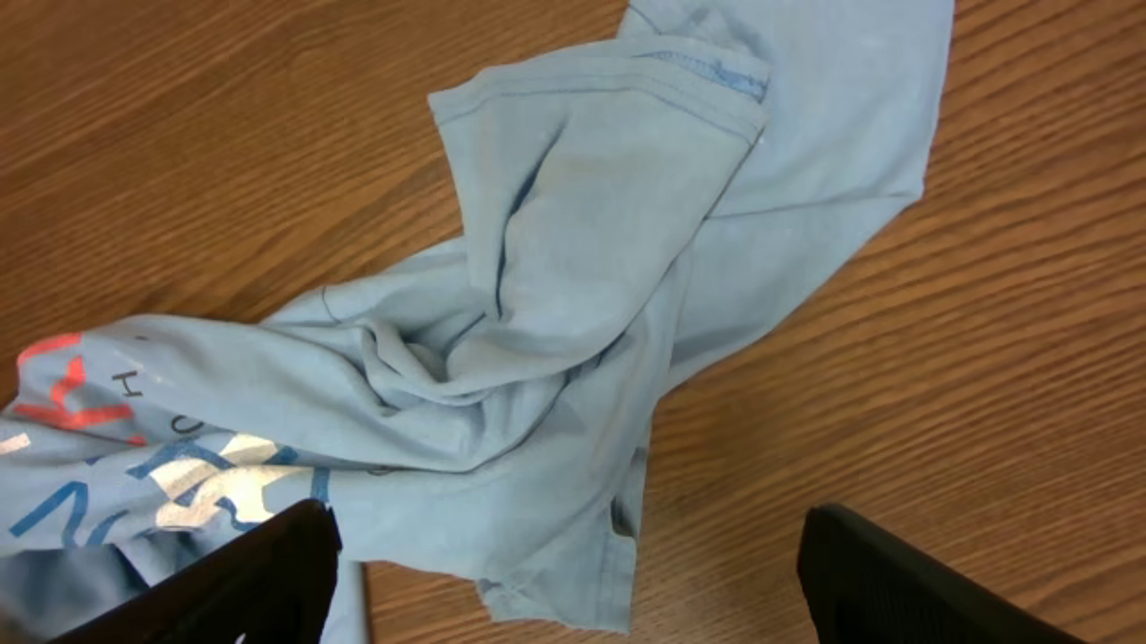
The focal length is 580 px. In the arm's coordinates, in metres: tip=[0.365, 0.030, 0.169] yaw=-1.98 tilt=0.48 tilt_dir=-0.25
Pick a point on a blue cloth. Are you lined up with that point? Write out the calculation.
Blue cloth: pixel (686, 158)
Where the gripper would land: (601, 410)
Gap right in the picture ≈ 0.039 m
Gap up in the picture ≈ 0.118 m
Picture right, in the arm's axes = (cos(yaw), sin(yaw)) = (cos(-1.98), sin(-1.98)) = (-0.398, -0.917)
Picture up, in the arm's axes = (-sin(yaw), cos(yaw)) = (0.917, -0.398)
Move = gap right × picture right + gap up × picture up = 0.039 × (-0.398, -0.917) + 0.118 × (0.917, -0.398) = (0.093, -0.083) m
Target = tip + move = (0.365, 0.030) + (0.093, -0.083) = (0.458, -0.053) m
Distance to move = √(0.093² + (-0.083)²) = 0.125 m
Lined up (within 0.02 m)? 0.125 ≥ 0.02, so no
